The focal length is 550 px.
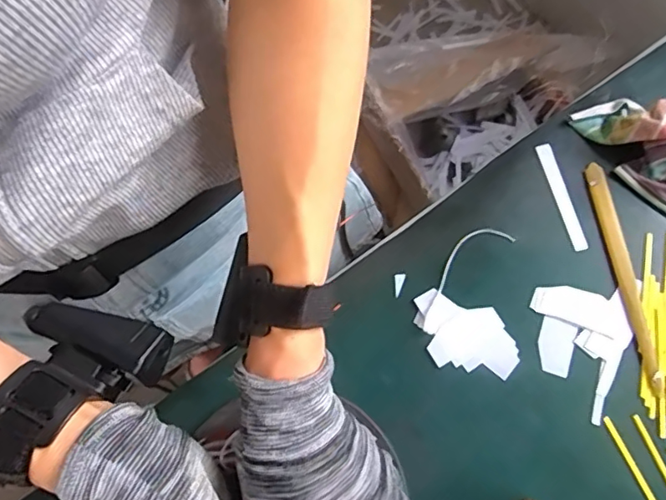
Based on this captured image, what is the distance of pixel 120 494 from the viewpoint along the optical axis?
255 mm

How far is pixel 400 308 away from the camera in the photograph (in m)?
0.50

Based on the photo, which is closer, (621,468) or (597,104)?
(621,468)

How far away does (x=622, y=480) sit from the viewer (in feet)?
1.47

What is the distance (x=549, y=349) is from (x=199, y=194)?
33.4 centimetres

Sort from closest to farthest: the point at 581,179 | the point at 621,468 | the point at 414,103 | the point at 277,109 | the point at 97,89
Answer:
1. the point at 97,89
2. the point at 277,109
3. the point at 621,468
4. the point at 581,179
5. the point at 414,103

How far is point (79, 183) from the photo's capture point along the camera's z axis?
0.813ft

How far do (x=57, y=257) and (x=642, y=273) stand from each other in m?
0.47

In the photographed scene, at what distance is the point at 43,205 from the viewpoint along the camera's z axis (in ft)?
0.80

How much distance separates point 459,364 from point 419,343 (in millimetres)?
39

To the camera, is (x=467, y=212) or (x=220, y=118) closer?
(x=220, y=118)

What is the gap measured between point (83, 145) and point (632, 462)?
1.548 ft

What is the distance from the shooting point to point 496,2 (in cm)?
142.3

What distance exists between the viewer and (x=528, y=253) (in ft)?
1.65

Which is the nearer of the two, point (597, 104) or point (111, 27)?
point (111, 27)

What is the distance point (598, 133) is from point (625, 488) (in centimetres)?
32.0

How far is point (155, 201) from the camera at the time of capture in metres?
0.31

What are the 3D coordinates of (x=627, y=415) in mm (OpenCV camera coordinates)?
(250, 141, 461)

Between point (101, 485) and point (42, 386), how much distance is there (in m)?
0.06

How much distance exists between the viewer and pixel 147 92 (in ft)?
0.83

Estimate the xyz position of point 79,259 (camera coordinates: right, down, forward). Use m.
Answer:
(-0.147, 0.006, 0.323)

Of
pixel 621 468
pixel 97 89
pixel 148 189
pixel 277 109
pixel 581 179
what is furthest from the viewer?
pixel 581 179

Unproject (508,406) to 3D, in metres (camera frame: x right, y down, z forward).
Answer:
(0.151, 0.135, 0.470)
